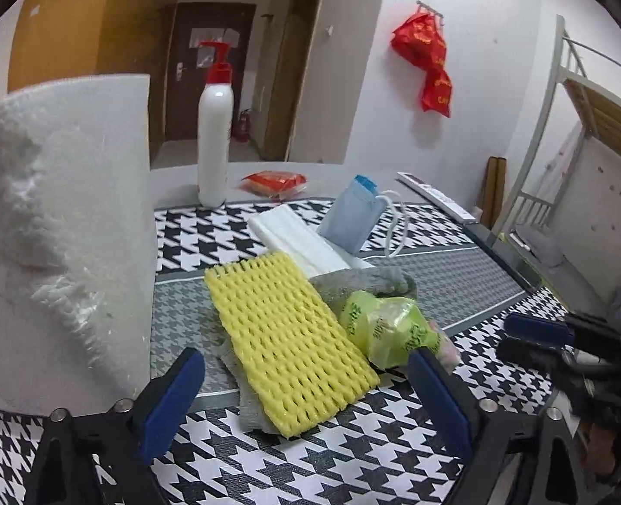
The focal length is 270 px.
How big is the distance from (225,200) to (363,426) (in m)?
0.292

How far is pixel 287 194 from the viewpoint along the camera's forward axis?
0.346m

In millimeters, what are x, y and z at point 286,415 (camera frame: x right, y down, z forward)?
(-11, 77, 110)

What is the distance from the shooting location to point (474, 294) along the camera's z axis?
0.863 ft

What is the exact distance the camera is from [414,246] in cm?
31.7

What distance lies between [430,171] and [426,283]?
162.2 cm

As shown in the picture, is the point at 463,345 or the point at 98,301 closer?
the point at 98,301

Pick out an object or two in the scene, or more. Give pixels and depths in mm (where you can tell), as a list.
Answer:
- large white foam block (43,240)
- grey cloth (364,280): 190 mm
- pump bottle (215,145): 258 mm
- blue mask (353,214): 225 mm
- red packet (275,182): 342 mm
- yellow foam net (288,343)

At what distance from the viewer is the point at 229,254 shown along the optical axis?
0.242 meters

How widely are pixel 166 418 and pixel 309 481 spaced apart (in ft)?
0.294

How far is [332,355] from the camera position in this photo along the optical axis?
0.467ft

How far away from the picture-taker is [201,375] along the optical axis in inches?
3.81

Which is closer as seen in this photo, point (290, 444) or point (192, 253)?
point (290, 444)

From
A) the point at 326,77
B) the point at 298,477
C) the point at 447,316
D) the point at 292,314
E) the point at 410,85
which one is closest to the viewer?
the point at 298,477

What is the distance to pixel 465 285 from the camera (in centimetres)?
27.3

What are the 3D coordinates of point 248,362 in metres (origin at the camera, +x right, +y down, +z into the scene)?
(-0.032, 0.056, 0.126)

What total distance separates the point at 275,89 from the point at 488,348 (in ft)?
9.085

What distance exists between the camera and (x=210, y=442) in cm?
10.9
